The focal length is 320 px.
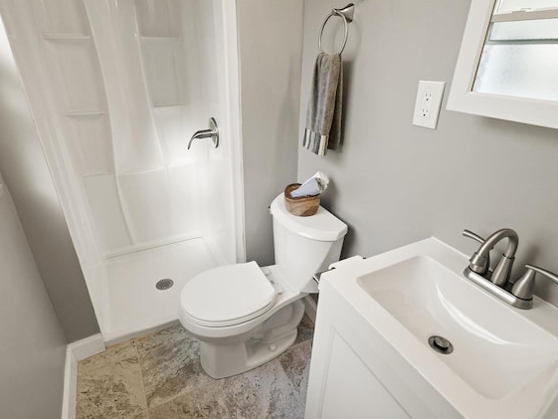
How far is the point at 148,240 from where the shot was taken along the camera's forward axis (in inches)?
92.8

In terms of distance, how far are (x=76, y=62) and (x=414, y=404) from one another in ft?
6.92

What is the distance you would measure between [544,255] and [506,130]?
312mm

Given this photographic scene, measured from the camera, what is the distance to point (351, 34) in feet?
3.86

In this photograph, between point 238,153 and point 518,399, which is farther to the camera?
point 238,153

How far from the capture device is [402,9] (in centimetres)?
98

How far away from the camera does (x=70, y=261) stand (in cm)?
131

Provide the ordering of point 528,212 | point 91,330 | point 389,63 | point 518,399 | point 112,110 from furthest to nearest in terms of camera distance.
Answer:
point 112,110 > point 91,330 > point 389,63 > point 528,212 > point 518,399

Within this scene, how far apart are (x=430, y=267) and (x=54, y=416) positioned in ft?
4.68

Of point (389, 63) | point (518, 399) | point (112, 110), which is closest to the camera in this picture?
point (518, 399)

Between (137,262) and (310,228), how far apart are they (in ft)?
4.89

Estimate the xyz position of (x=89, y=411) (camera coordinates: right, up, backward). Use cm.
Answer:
(-82, -87, -135)

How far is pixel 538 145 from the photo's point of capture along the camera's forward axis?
2.47ft

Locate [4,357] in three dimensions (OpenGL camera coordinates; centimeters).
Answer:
(-74, -40, -82)

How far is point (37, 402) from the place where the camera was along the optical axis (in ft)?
3.29

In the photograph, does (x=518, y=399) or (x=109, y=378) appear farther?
(x=109, y=378)

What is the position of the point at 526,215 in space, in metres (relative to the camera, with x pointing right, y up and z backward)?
(0.61, -0.01, -0.81)

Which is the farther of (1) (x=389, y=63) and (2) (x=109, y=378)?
(2) (x=109, y=378)

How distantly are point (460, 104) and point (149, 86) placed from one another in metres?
1.74

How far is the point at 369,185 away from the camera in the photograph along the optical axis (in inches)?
49.7

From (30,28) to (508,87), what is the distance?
2026 mm

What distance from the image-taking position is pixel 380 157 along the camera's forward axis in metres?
1.18

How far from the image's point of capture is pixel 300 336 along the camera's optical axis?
5.73 ft
